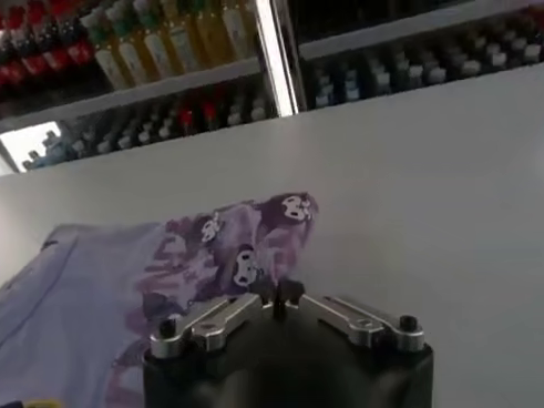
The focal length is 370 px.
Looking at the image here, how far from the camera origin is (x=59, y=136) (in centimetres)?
133.5

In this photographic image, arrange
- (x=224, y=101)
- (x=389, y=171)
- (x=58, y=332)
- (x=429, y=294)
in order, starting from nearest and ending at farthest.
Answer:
(x=429, y=294)
(x=58, y=332)
(x=389, y=171)
(x=224, y=101)

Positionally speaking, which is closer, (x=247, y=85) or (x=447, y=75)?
(x=447, y=75)

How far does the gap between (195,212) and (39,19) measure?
0.929m

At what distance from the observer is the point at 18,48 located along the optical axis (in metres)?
0.968

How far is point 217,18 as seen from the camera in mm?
906

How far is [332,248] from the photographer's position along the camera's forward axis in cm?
28.7

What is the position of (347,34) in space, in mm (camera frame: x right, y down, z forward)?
(180, -404, 884)

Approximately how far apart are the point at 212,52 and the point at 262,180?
69.9 cm

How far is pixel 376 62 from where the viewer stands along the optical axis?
1.042 meters

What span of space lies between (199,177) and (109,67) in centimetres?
75.1

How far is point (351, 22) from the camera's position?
90.2 centimetres

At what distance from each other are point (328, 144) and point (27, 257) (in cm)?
34.2

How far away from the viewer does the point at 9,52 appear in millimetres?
981

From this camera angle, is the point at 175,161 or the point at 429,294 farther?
the point at 175,161

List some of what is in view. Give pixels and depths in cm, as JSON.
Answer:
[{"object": "T-shirt", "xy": [106, 310], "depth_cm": 27.8}]

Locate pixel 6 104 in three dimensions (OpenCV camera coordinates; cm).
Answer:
(-79.9, -29.8, 108.6)

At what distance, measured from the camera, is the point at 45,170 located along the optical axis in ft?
1.746
